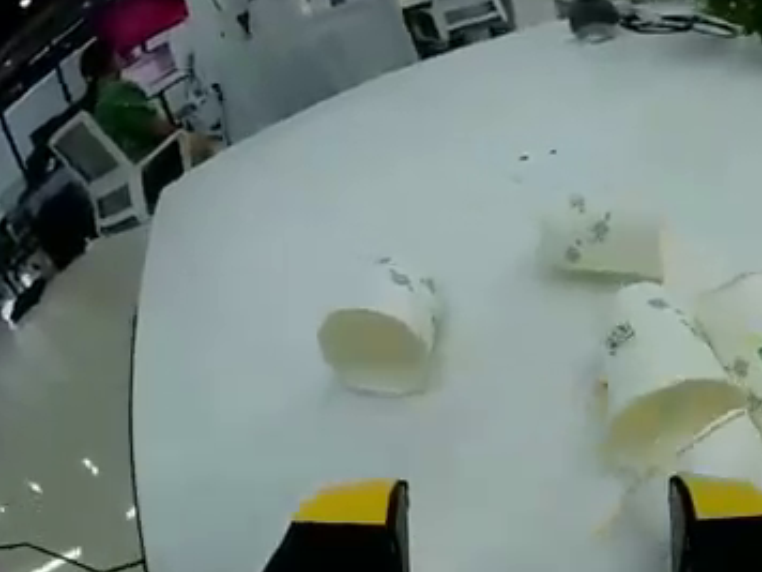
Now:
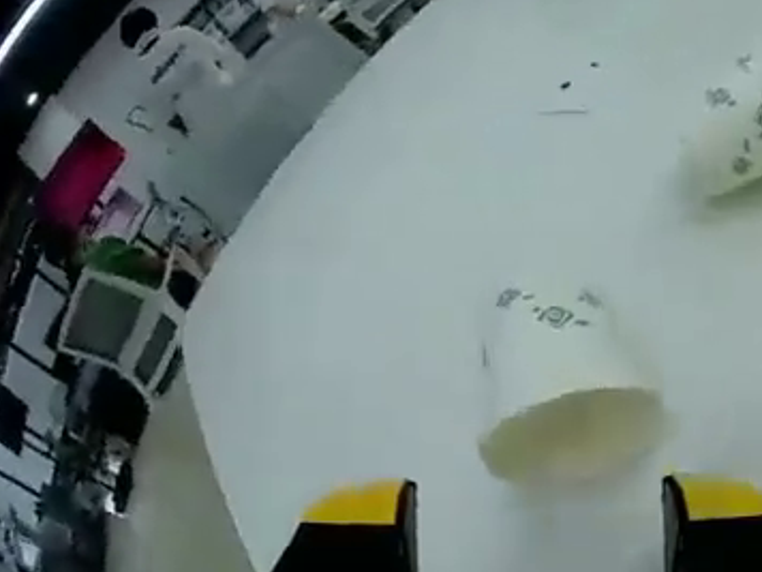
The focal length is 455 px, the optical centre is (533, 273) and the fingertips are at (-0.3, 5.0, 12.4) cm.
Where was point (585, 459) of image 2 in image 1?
[375, 374]
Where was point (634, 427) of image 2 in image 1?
[413, 370]
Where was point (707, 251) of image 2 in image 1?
[528, 301]
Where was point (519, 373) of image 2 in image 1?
[358, 293]
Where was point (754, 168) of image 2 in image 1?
[582, 261]
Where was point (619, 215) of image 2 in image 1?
[492, 255]
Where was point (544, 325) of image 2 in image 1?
[387, 278]
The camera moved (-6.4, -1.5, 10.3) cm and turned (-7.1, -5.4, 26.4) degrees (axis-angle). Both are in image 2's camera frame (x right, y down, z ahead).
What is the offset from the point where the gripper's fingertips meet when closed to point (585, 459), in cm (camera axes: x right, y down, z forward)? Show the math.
Same point in image 1: (375, 374)
Lens distortion: too large to triangulate
Depth ≈ 18.5 cm
Right of the camera ≈ 2.3 cm
Down from the camera ≈ 8.1 cm
Offset = (right, down, depth) - fingertips = (2.3, 8.1, 18.5) - (-0.3, 5.0, 12.4) = (2.6, 3.1, 6.1) cm
If I closed now, would that point be between the fingertips? no
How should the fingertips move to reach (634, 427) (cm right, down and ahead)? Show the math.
Same point in image 1: (413, 370)
Lens distortion: too large to triangulate
Depth ≈ 18.6 cm
Right of the camera ≈ 4.4 cm
Down from the camera ≈ 6.7 cm
Offset = (right, down, depth) - fingertips = (4.4, 6.7, 18.6) - (-0.3, 5.0, 12.4) = (4.7, 1.7, 6.2) cm
If I closed now, would that point be between the fingertips? no
